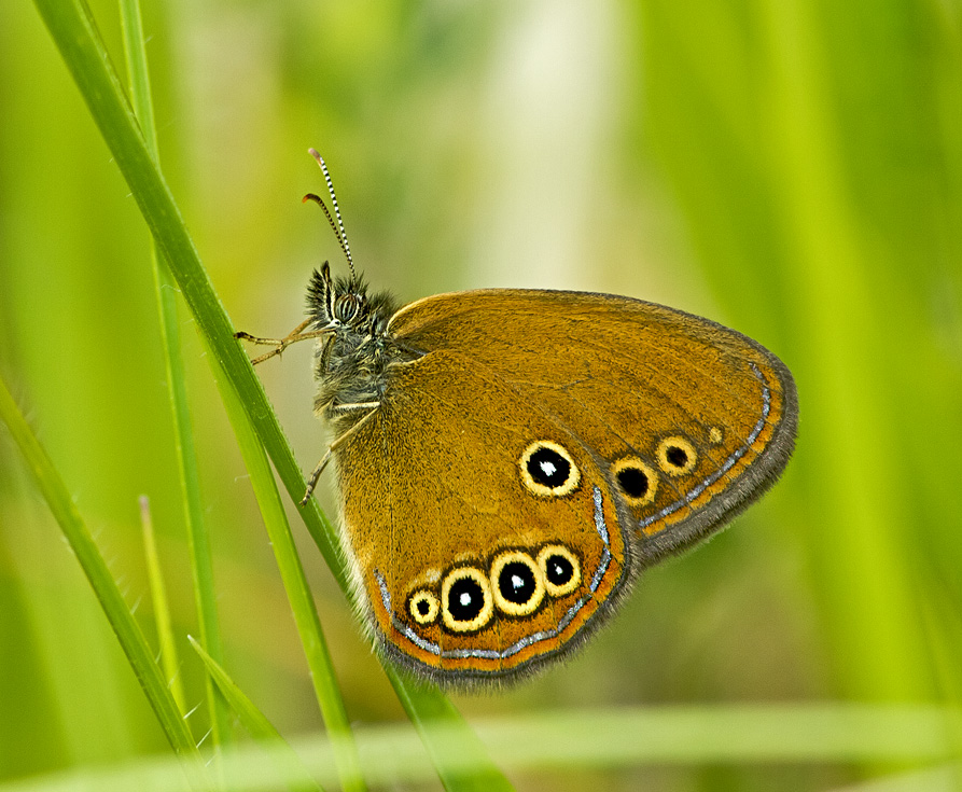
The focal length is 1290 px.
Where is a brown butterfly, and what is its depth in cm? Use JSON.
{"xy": [526, 456], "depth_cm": 5.6}
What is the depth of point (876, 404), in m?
0.062
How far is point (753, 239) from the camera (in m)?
0.066
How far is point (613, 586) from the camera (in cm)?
5.4
